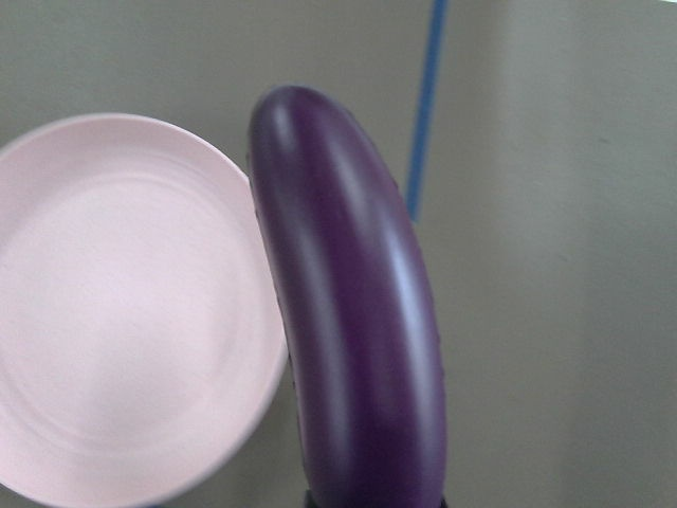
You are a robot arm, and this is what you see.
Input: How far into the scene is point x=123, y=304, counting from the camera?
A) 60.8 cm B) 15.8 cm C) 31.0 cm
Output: C) 31.0 cm
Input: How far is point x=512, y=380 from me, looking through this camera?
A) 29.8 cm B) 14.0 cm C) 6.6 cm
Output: A) 29.8 cm
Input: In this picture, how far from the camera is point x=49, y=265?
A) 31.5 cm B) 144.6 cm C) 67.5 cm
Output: A) 31.5 cm
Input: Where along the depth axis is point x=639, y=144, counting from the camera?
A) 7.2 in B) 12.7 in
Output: B) 12.7 in
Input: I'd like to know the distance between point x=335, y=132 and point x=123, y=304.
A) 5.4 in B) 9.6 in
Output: B) 9.6 in
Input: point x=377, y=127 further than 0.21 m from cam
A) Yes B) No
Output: A) Yes
